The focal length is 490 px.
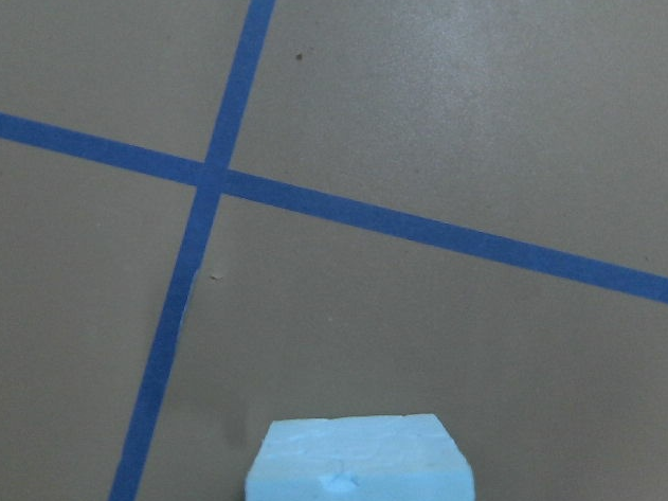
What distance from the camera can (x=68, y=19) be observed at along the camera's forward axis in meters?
0.198

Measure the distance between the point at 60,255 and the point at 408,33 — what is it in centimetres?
16.5

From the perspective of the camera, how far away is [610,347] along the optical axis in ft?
0.627

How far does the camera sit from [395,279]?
0.631 feet

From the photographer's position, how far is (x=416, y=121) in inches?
7.74

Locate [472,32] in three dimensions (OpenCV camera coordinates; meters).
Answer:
(0.057, -0.089, 0.199)

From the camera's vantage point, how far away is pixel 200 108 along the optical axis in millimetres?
196

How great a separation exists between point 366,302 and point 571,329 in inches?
3.18

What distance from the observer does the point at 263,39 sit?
19.8 centimetres

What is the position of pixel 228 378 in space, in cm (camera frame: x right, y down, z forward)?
(-4.1, 5.0, 18.9)

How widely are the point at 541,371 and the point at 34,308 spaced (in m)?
0.199

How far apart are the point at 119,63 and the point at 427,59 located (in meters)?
0.125

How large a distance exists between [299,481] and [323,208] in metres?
0.101

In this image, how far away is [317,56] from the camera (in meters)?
0.198

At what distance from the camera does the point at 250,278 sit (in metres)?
0.192

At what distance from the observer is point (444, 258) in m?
0.193

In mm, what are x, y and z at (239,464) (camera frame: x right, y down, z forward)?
(-36, 82, 187)

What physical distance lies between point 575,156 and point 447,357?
0.314 ft
